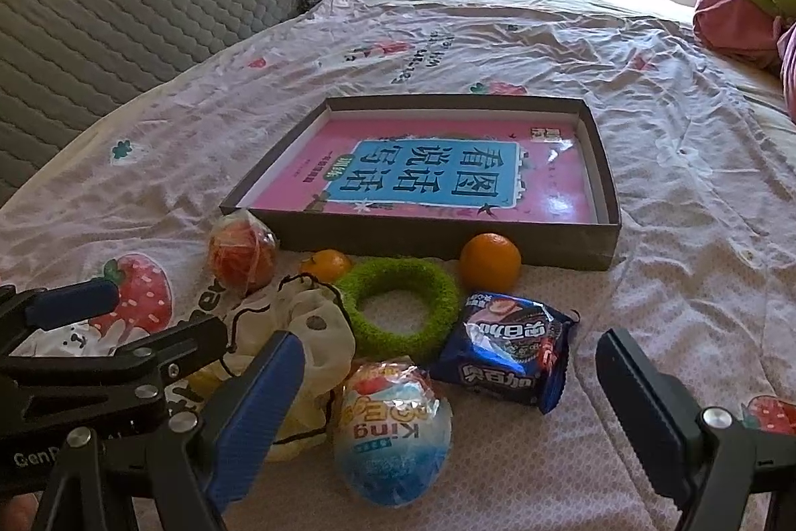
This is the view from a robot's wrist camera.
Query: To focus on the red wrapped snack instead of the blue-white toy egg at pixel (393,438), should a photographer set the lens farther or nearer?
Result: farther
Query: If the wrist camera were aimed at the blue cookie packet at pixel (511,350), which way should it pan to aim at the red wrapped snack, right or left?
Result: left
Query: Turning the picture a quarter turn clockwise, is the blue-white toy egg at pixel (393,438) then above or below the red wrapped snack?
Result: below
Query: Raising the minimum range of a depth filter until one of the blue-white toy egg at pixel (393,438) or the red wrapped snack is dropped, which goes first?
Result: the blue-white toy egg
